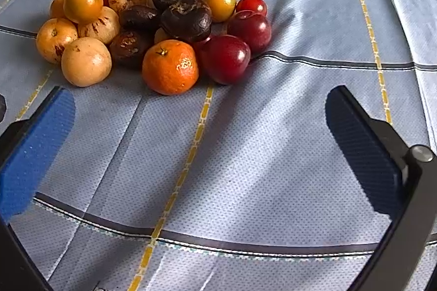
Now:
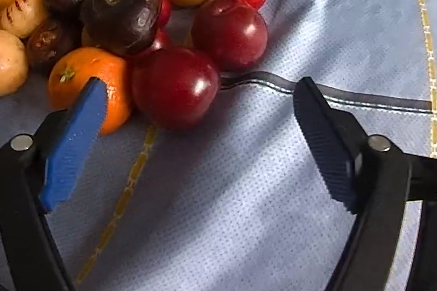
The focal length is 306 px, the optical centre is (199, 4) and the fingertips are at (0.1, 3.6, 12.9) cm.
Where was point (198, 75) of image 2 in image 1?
[239, 49]
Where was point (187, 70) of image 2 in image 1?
[233, 47]
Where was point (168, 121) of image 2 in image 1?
[224, 76]
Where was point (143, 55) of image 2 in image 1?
[203, 43]
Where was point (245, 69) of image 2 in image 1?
[261, 50]
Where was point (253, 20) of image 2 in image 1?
[263, 21]
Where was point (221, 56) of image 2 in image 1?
[248, 41]
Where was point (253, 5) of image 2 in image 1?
[261, 14]
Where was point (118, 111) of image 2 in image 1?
[193, 75]
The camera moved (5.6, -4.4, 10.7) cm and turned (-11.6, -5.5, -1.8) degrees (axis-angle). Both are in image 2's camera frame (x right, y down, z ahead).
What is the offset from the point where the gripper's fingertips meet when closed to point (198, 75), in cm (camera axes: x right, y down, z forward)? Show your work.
Match in image 1: (239, 49)
Lens distortion: small
With the camera's turn undone = (239, 49) rotated by (11.6, 5.5, 1.8) degrees = (268, -11)
Disparity in y = -11 - 75 = -86 px
Pixels from centre = -11 - 4 = -15 px
Depth = (focal length * move down - pixels from centre * move ahead) / disparity = (306 * (-4.4) - (-15) * 10.7) / (-86) = (-1346.4 - (-160.5)) / (-86) = -1185.9 / (-86) = 13.8 cm
Right of the camera = (x - centre x) * depth / focal length = (198 - 199) * 13.8 / 306 = 0.0 cm
Down from the camera = (y - centre y) * depth / focal length = (75 - 4) * 13.8 / 306 = 3.2 cm
Offset = (right, down, depth) - fingertips = (0.0, 3.2, 13.8) - (0.1, 3.6, 12.9) = (-0.1, -0.4, 0.9) cm
Between the fingers? maybe
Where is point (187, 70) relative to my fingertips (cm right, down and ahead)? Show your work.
Match in image 1: (233, 47)
Lens distortion: small
With the camera's turn undone = (233, 47) rotated by (11.6, 5.5, 1.8) degrees = (262, -14)
Disparity in y = -14 - 70 = -84 px
Pixels from centre = -14 - 4 = -18 px
Depth = (focal length * move down - pixels from centre * move ahead) / disparity = (306 * (-4.4) - (-18) * 10.7) / (-84) = (-1346.4 - (-192.6)) / (-84) = -1153.8 / (-84) = 13.7 cm
Right of the camera = (x - centre x) * depth / focal length = (187 - 199) * 13.7 / 306 = -0.5 cm
Down from the camera = (y - centre y) * depth / focal length = (70 - 4) * 13.7 / 306 = 3.0 cm
Offset = (right, down, depth) - fingertips = (-0.5, 3.0, 13.7) - (0.1, 3.6, 12.9) = (-0.6, -0.6, 0.8) cm
Between the fingers? maybe
